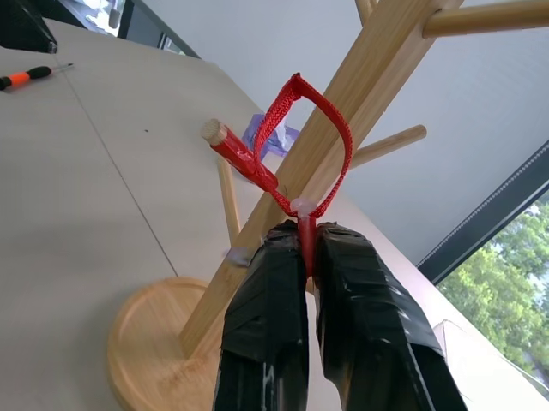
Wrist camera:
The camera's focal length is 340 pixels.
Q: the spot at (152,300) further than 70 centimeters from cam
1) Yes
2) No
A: 2
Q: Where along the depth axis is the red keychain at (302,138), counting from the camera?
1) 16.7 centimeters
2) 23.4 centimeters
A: 1
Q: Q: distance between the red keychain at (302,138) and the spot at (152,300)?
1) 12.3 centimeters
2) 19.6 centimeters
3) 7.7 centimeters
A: 2
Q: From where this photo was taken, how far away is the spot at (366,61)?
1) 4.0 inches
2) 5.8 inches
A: 2
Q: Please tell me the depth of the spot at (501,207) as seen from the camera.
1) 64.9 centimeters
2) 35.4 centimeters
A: 1
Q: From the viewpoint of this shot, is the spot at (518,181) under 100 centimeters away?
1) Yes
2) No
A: 1
